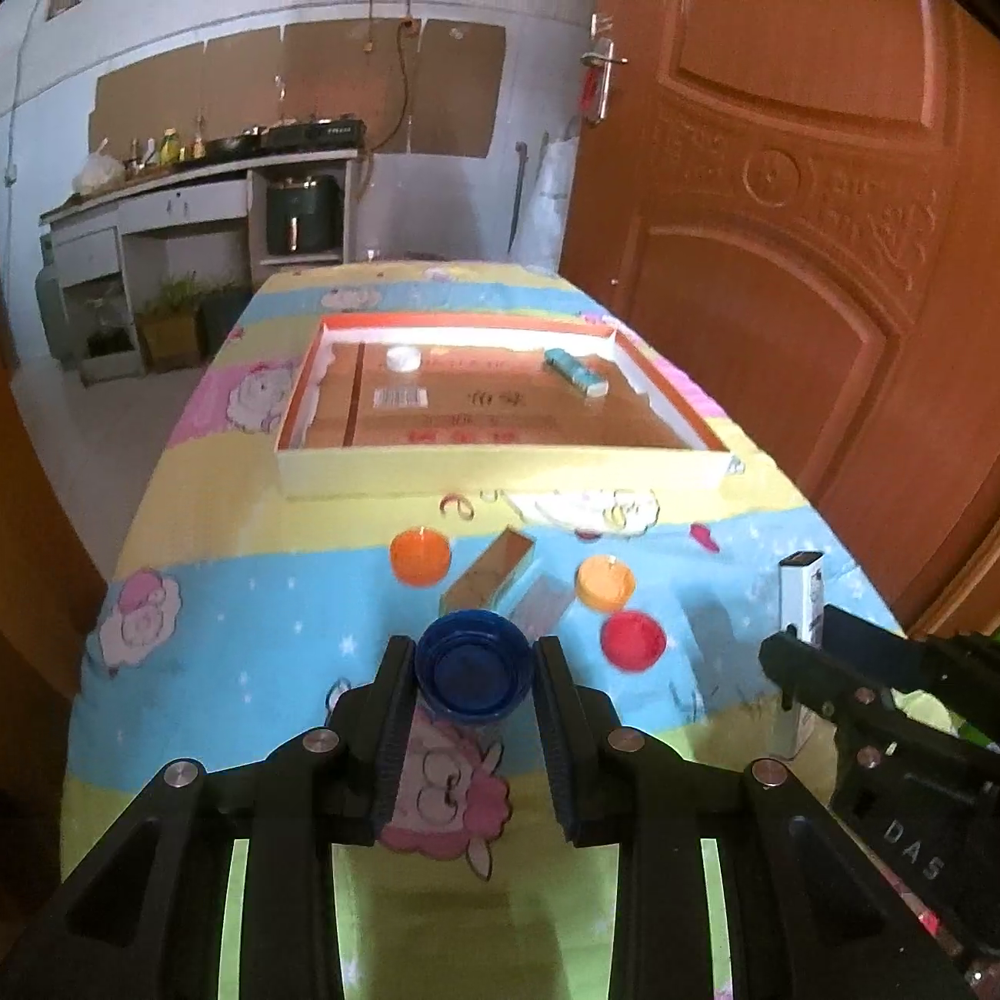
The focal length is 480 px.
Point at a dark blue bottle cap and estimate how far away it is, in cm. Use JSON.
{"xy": [475, 675], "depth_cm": 11.7}
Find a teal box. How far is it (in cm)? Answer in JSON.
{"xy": [576, 373], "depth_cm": 40.4}
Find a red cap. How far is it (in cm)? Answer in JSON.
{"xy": [633, 639], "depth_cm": 21.6}
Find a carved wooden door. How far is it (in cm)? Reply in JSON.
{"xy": [833, 268], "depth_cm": 41.0}
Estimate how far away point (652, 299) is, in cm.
70.4
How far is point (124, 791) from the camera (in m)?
0.132
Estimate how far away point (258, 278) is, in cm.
137.0
